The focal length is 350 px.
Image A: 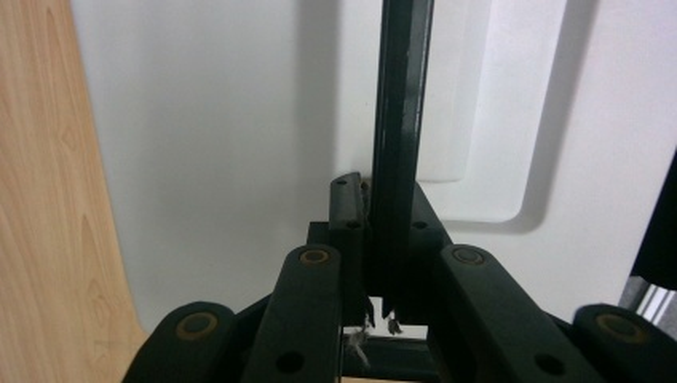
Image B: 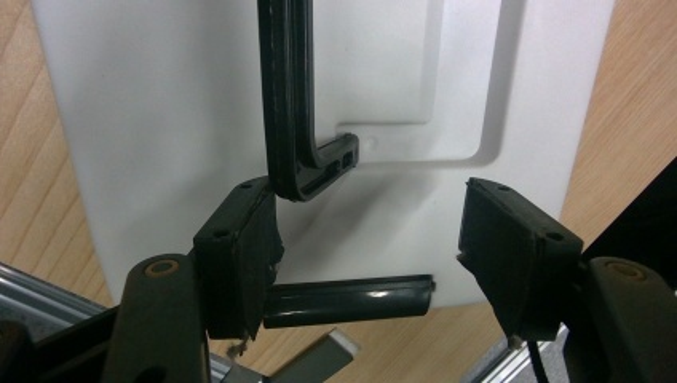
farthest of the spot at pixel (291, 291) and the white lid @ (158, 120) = The spot at pixel (291, 291).
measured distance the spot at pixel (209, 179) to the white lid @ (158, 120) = 2.4 cm.
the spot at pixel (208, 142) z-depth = 11.4 cm.
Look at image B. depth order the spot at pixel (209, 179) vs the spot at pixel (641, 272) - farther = The spot at pixel (209, 179).
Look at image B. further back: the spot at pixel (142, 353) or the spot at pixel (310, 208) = The spot at pixel (310, 208).
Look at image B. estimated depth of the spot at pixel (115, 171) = 11.1 cm.
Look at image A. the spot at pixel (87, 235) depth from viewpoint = 33.4 cm.
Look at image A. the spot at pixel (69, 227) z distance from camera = 33.0 cm.
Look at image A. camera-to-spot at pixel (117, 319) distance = 36.7 cm.
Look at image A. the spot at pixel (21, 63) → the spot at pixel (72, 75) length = 4.0 cm.
